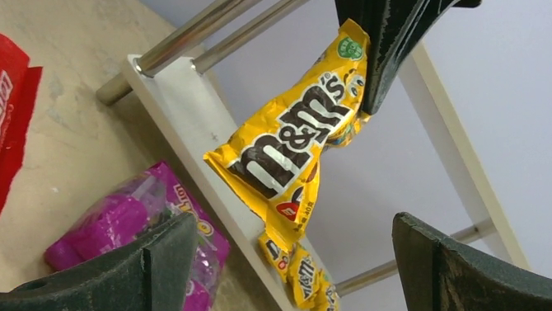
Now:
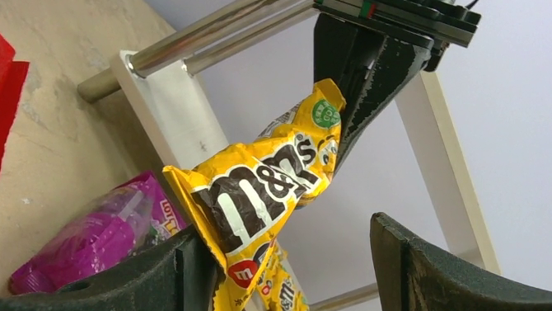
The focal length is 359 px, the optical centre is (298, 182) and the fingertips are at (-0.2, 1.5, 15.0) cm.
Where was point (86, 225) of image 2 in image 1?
[104, 204]
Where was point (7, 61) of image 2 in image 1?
[23, 66]
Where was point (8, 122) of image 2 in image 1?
[27, 116]
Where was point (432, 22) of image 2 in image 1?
out of view
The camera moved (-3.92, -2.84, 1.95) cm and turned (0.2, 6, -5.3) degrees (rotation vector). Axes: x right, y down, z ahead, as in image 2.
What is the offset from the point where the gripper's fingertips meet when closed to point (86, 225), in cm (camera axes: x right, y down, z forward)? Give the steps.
In image 1: (104, 204)
Lens distortion: small
Corrected for the turn = (104, 204) rotated by (-0.2, -6, 5.3) degrees = (51, 186)
Disparity in y = 186 − 225 = -39 px
Pixels from centre = 186 − 182 = 4 px
Depth = (focal length × move down − pixels from centre × move ahead) / disparity = (359 × (-2.84) − 4 × 1.95) / (-39) = (-1019.56 − 7.8) / (-39) = -1027.36 / (-39) = 26.3 cm
Right of the camera = (x − centre x) × depth / focal length = (86 − 298) × 26.3 / 359 = -15.5 cm
Down from the camera = (y − centre y) × depth / focal length = (225 − 182) × 26.3 / 359 = 3.2 cm
Offset = (right, down, depth) − fingertips = (-15.5, 3.2, 26.3) − (-0.2, 1.5, 15.0) = (-15.3, 1.7, 11.3) cm
Between the fingers? no
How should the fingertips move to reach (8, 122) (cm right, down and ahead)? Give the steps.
In image 1: (27, 116)
Lens distortion: small
Corrected for the turn = (27, 116) rotated by (-0.2, -6, 5.3) degrees = (-29, 83)
Disparity in y = 83 − 122 = -39 px
Pixels from centre = 83 − 182 = -99 px
Depth = (focal length × move down − pixels from centre × move ahead) / disparity = (359 × (-2.84) − (-99) × 1.95) / (-39) = (-1019.56 − (-193.05)) / (-39) = -826.51 / (-39) = 21.2 cm
Right of the camera ≈ -17.4 cm
Down from the camera ≈ -3.6 cm
Offset = (right, down, depth) − fingertips = (-17.4, -3.6, 21.2) − (-0.2, 1.5, 15.0) = (-17.2, -5.1, 6.2) cm
Between the fingers? no
